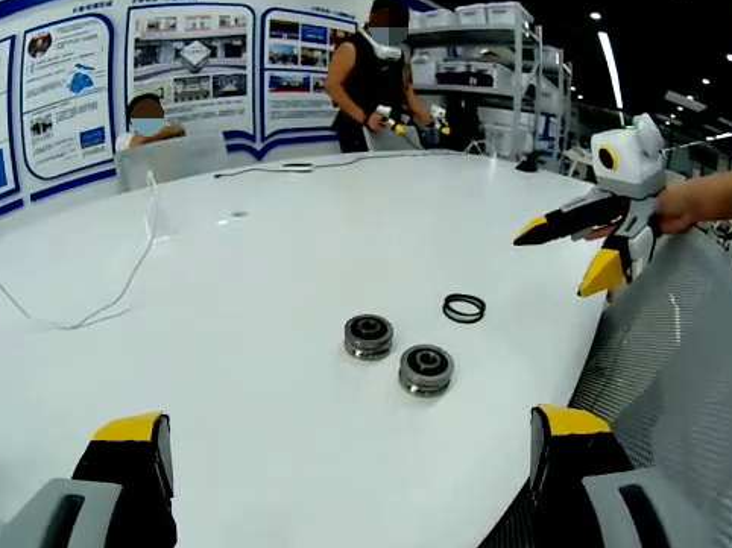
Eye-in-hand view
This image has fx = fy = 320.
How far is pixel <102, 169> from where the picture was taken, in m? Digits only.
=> 1.447
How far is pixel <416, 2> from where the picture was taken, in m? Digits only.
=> 2.456
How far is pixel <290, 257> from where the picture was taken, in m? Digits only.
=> 0.423
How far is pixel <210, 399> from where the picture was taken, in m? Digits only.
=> 0.206
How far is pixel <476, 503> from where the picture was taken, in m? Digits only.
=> 0.146
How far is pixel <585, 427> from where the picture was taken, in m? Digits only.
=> 0.077
